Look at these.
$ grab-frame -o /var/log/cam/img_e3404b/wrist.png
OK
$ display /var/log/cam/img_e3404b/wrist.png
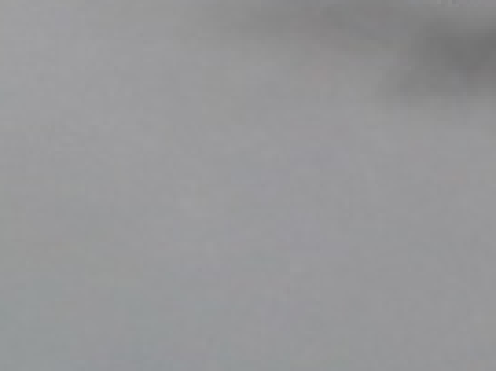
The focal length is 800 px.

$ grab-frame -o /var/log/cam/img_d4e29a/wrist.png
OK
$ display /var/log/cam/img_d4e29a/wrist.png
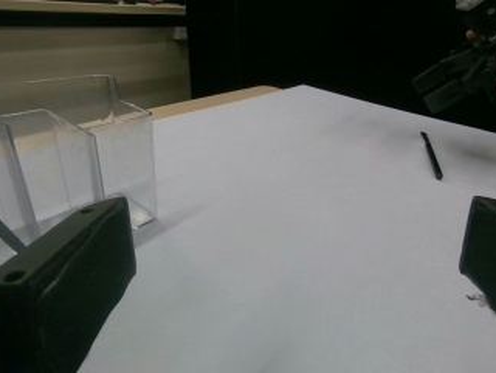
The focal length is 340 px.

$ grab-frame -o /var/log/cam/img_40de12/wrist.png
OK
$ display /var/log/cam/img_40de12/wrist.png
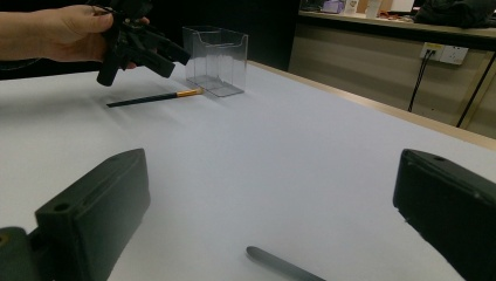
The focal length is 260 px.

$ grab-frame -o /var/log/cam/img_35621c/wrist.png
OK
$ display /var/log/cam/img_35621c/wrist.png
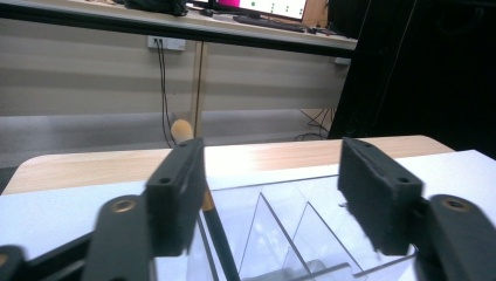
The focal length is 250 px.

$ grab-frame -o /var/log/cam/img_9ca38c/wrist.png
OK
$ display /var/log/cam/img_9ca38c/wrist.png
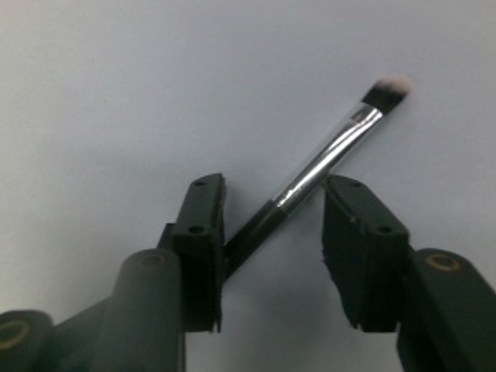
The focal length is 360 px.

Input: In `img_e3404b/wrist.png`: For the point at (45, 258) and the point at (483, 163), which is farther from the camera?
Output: the point at (483, 163)
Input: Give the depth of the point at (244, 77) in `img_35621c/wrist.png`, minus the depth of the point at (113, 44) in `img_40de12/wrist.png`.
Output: 1.181 metres
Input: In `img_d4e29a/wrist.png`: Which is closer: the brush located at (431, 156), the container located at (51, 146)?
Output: the container
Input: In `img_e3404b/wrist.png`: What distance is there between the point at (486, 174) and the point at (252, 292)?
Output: 0.136 metres
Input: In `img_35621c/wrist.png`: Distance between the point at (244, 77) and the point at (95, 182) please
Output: 1.306 metres
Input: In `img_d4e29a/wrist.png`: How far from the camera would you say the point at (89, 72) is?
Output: 1.536 metres
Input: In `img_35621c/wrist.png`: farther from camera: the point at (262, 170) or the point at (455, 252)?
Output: the point at (262, 170)
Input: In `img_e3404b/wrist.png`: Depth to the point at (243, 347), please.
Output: 0.229 metres
